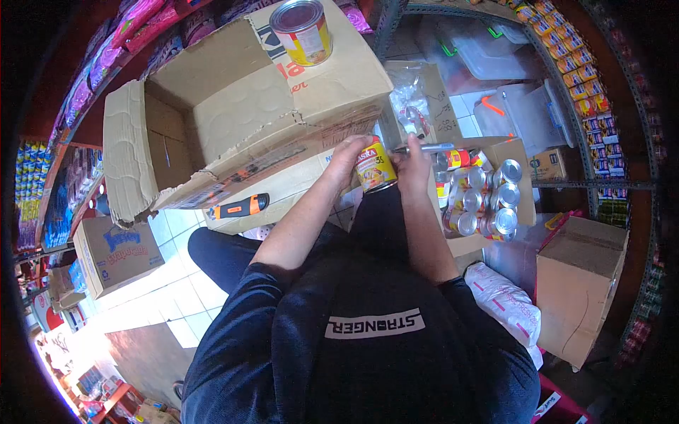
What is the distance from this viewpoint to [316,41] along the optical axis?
0.744 ft

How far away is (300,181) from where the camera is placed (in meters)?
0.48

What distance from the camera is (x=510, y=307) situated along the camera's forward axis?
552 mm

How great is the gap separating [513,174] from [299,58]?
2.007ft

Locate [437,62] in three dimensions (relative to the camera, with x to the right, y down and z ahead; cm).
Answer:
(43.6, -69.2, 74.2)

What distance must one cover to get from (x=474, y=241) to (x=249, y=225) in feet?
3.02

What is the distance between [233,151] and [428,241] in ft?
1.13

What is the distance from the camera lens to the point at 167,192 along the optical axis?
262 mm

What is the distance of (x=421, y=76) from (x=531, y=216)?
703 millimetres

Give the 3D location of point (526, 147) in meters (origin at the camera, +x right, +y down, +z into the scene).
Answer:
(0.820, -0.294, 0.668)

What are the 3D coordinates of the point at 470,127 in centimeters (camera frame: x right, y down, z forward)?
(63.9, -43.1, 88.2)

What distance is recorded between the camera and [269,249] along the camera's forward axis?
0.30 meters

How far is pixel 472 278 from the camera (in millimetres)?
821

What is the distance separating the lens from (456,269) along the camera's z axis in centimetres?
34.5

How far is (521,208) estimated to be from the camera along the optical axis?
1.854 ft

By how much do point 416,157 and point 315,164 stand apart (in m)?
0.23

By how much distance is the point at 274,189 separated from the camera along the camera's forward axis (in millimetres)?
477
